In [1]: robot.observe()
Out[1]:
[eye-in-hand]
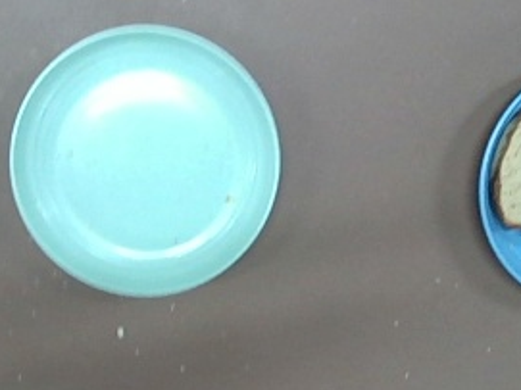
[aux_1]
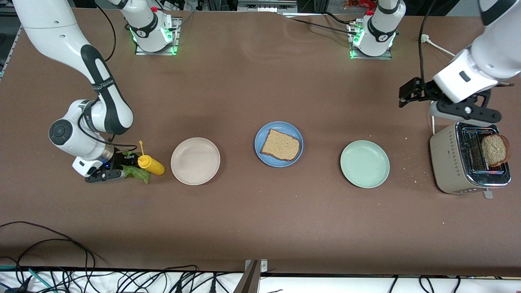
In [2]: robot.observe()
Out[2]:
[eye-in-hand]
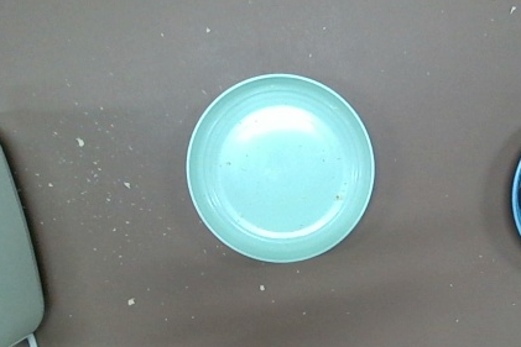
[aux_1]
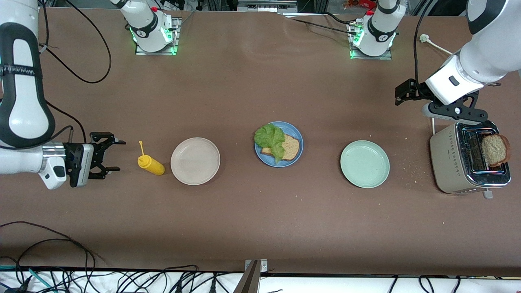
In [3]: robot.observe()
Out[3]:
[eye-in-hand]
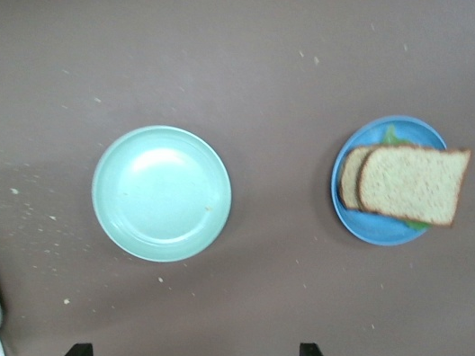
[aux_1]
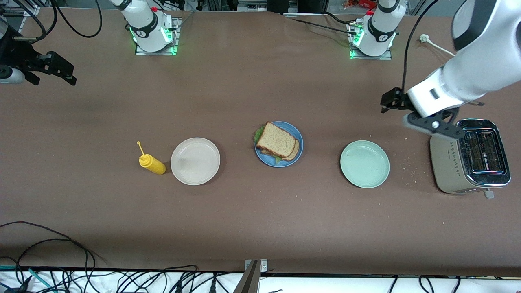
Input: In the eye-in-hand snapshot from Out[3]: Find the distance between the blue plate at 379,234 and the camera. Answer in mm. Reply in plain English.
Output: Roughly 561 millimetres.
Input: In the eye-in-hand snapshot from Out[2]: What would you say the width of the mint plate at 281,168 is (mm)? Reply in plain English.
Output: I'd say 201 millimetres.
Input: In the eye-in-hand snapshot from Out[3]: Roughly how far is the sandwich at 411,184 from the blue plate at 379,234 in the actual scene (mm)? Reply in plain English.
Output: Close to 99 millimetres.
